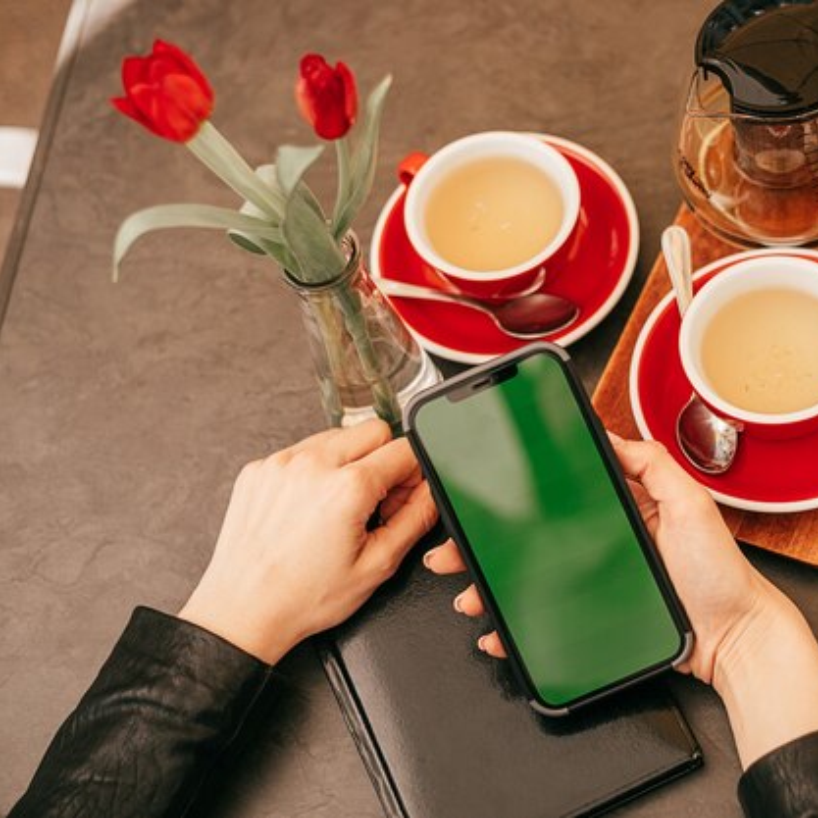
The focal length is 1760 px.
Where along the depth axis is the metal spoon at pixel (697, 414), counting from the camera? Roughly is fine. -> roughly 85 centimetres
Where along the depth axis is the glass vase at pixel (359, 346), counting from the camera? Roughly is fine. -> roughly 82 centimetres
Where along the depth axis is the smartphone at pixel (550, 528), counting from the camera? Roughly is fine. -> roughly 82 centimetres
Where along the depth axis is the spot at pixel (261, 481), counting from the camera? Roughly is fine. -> roughly 86 centimetres
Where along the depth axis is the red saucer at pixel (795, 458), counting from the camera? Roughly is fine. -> roughly 84 centimetres
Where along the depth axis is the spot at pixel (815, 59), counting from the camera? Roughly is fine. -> roughly 81 centimetres
